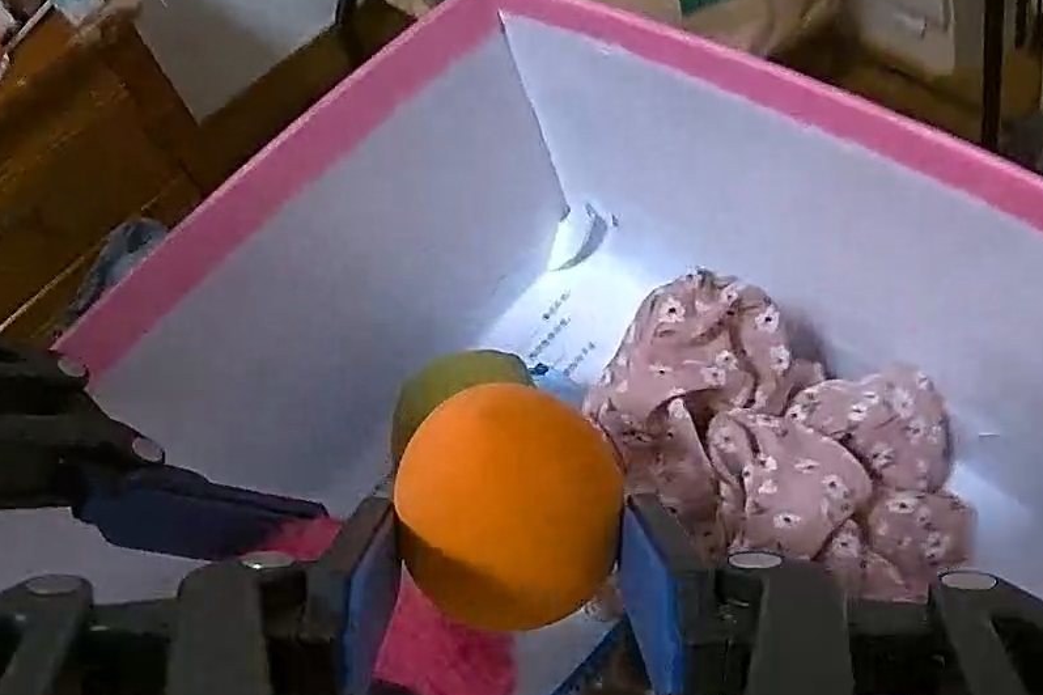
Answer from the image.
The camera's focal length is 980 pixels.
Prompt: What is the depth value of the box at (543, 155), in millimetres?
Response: 286

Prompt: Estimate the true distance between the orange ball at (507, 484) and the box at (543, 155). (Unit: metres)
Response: 0.162

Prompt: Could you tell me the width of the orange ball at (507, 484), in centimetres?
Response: 3.4

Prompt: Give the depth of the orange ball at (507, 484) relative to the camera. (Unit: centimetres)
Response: 14.0

